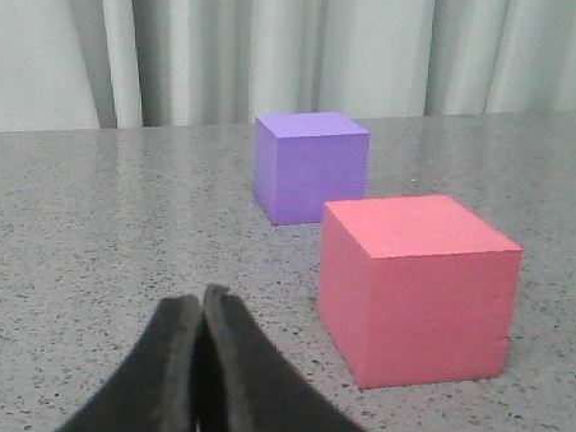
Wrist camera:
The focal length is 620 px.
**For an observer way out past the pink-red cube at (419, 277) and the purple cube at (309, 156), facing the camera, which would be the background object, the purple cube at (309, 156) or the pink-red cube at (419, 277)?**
the pink-red cube

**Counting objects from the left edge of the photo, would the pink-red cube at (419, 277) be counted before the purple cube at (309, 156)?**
no

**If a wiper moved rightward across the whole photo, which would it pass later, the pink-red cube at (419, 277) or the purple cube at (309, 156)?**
the pink-red cube

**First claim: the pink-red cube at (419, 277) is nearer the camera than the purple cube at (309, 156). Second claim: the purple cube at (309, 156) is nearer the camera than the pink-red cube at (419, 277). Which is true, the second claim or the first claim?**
the first claim

